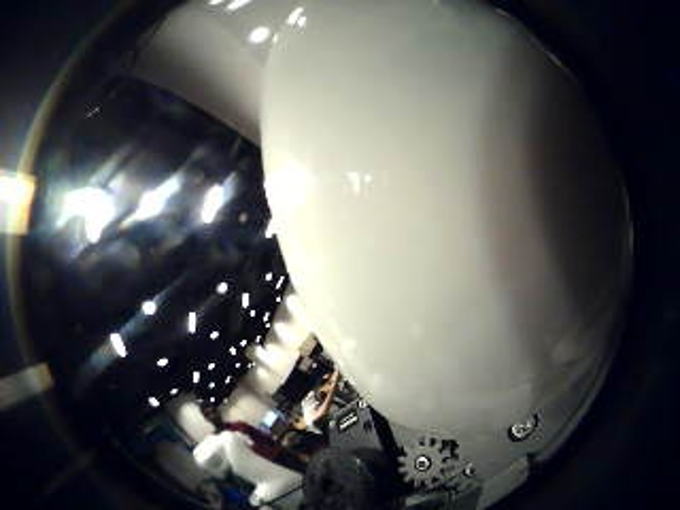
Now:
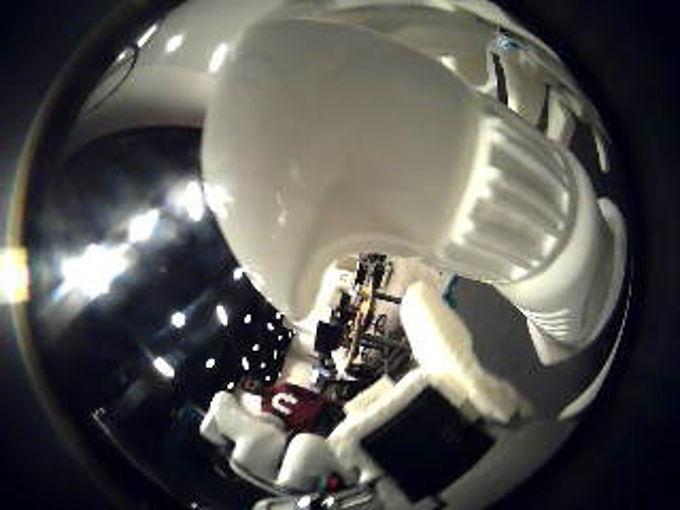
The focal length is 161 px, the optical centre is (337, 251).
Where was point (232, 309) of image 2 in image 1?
[203, 320]
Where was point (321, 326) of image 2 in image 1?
[295, 372]
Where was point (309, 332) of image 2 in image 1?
[269, 370]
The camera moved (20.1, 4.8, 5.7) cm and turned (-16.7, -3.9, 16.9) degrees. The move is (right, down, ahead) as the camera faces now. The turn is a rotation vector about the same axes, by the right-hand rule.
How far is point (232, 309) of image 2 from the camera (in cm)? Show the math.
In image 1: (203, 320)
Lens distortion: too large to triangulate
Depth ~ 361.5 cm
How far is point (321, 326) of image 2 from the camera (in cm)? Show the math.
In image 1: (295, 372)
Lens distortion: too large to triangulate
Depth ~ 196.5 cm
